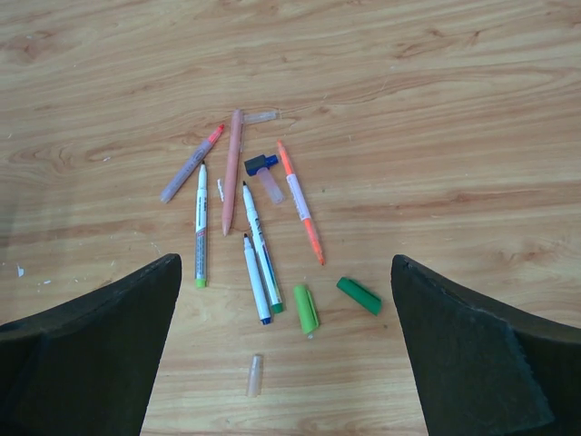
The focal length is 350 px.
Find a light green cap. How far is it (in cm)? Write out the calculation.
Location: (306, 309)
Edges: (300, 284), (312, 332)
Size in pixels = √((312 - 300)² + (332 - 284)²) = 49 px
Real size ≈ 4.3 cm
Distance = focal length × real size / size in pixels = 350 × 4.3 / 49 = 30.7 cm
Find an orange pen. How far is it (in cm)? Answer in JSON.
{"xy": [300, 202], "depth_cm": 33.7}
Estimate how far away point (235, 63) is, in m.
0.41
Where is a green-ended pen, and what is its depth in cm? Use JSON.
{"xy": [260, 245], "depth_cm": 33.4}
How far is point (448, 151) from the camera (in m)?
0.33
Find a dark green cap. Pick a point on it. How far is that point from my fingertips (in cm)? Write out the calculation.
Where the fingertips would meet: at (272, 262), depth ≈ 14.9 cm
Dark green cap: at (359, 295), depth ≈ 30.2 cm
Forward = object depth - fingertip depth = 30.2 - 14.9 = 15.3 cm
Right of the fingertips ≈ 6.8 cm
Down from the fingertips ≈ 4.9 cm
Straight-line distance = √(forward² + right² + down²) = √(15.3² + 6.8² + 4.9²) = 17.4 cm
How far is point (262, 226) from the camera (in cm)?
34.8
